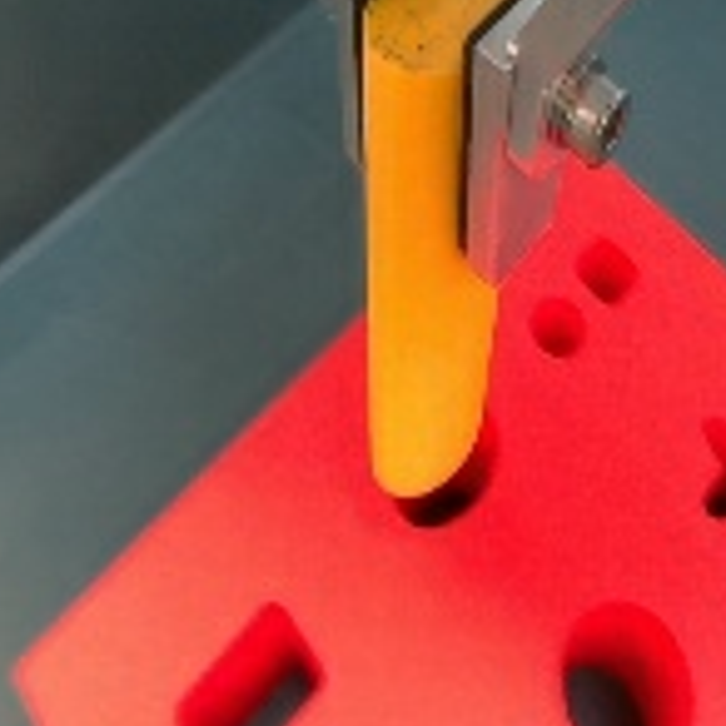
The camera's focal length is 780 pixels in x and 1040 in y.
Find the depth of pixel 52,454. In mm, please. Roughly 300 millimeters.
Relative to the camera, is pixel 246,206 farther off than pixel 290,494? yes
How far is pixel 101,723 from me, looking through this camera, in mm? I'd estimate 210 millimeters.
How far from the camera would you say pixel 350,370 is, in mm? That's 249 millimeters.
